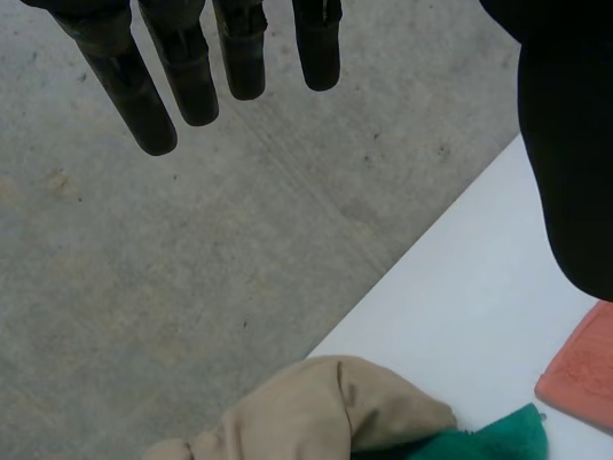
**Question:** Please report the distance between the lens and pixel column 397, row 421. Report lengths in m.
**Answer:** 0.296 metres

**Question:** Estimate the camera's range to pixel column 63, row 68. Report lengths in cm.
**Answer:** 60.2 centimetres

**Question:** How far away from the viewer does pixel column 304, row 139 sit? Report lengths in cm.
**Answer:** 68.0 centimetres

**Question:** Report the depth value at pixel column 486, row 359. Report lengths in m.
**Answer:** 0.358 metres

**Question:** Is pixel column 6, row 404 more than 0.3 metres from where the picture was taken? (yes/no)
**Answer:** yes

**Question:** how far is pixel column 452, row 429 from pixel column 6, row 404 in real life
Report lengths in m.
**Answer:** 0.556 metres

